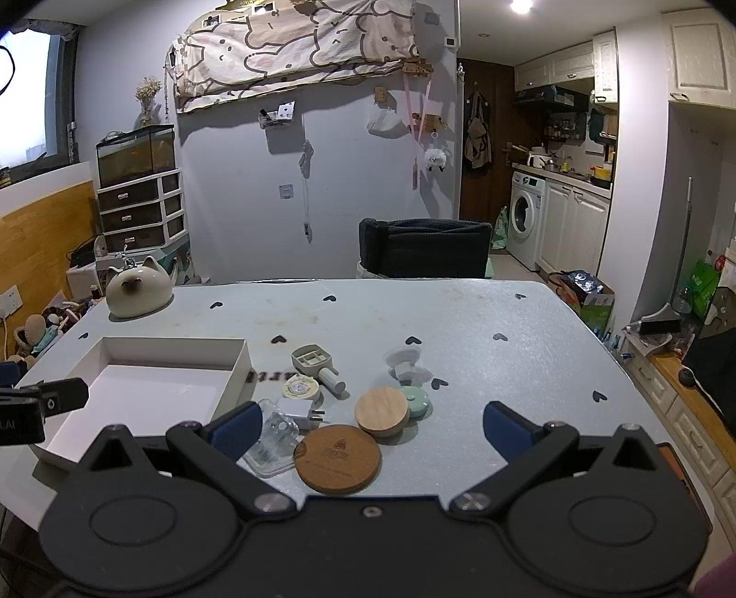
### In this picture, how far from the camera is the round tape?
Roughly 45.1 cm.

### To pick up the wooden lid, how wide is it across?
Approximately 6.7 cm.

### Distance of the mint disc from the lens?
It's 43.3 cm away.

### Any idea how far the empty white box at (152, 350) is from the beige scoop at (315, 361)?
Roughly 29.4 cm in a straight line.

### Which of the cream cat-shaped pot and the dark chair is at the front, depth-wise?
The cream cat-shaped pot, I think.

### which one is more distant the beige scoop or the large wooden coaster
The beige scoop.

